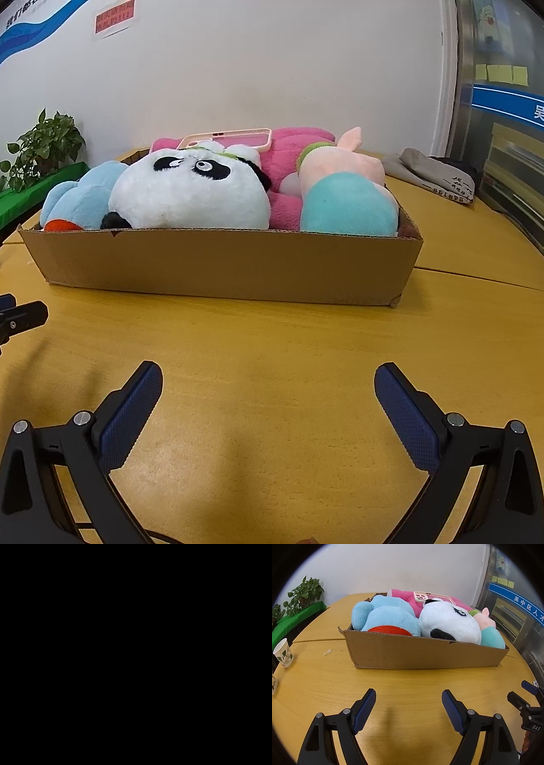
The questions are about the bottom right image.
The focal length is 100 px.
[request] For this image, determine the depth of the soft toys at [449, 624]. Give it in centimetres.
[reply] approximately 17.2 cm
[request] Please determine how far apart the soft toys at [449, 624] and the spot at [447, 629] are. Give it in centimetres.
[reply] approximately 1.2 cm
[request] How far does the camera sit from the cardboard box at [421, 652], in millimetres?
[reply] approximately 182 mm
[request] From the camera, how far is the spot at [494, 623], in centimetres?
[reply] approximately 25.0 cm
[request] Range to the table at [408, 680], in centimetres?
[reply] approximately 19.7 cm
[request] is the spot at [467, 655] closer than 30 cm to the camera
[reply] yes
